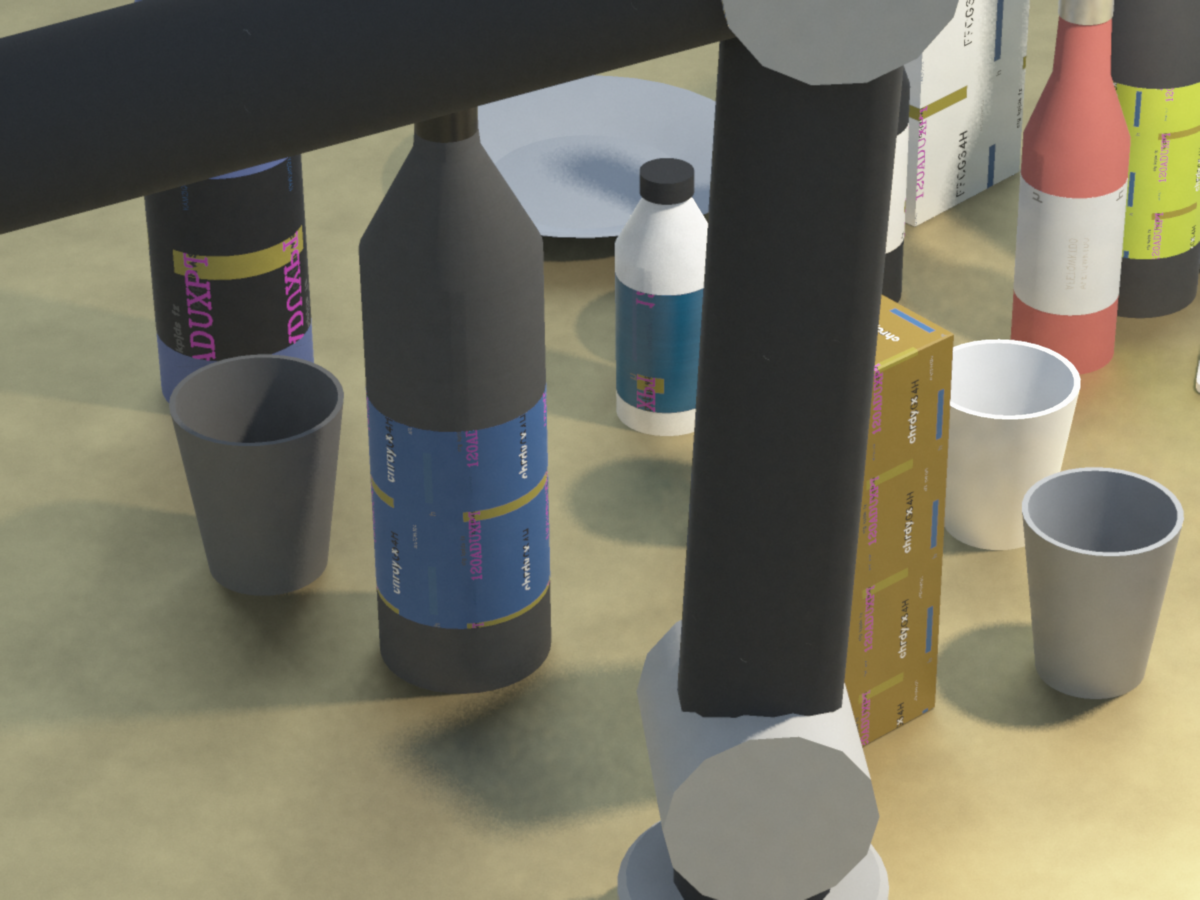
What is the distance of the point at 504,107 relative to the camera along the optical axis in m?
2.273

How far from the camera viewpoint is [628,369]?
1.956 meters

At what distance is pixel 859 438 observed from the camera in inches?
56.78

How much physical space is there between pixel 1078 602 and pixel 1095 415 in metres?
0.283

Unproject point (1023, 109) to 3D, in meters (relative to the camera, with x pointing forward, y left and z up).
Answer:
(2.301, -0.277, 0.223)

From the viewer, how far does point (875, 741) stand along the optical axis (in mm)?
1729

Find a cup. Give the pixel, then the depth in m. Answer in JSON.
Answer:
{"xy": [262, 484], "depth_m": 1.791}

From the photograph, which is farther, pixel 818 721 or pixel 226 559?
pixel 226 559

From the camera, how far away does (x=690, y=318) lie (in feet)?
6.332

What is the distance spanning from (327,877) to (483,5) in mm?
510

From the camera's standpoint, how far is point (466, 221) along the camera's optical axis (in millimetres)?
1639

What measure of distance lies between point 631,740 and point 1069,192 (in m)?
0.438

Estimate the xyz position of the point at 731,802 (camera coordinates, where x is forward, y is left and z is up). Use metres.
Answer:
(1.500, -0.056, -0.150)

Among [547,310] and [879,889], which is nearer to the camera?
[879,889]

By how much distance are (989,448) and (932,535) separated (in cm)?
14.8

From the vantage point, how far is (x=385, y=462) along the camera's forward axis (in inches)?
67.34

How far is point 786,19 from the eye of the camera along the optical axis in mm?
1305

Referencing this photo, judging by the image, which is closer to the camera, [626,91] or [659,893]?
[659,893]
